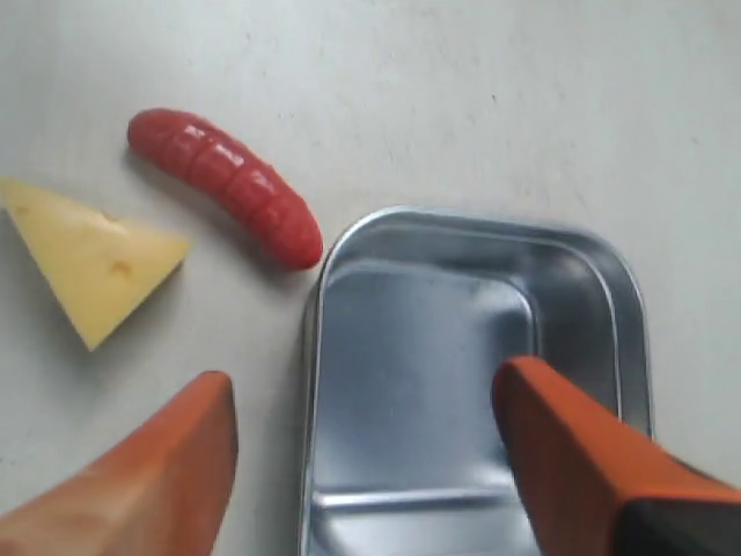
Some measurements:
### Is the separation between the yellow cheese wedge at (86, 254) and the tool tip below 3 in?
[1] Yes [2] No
2

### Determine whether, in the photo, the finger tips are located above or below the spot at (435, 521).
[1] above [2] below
1

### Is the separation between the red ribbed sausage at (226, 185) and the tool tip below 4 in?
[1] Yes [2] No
2

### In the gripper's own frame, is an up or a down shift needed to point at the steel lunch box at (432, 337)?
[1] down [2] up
1

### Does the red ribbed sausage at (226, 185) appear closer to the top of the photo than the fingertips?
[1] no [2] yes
2

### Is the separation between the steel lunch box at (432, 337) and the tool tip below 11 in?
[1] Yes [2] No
1

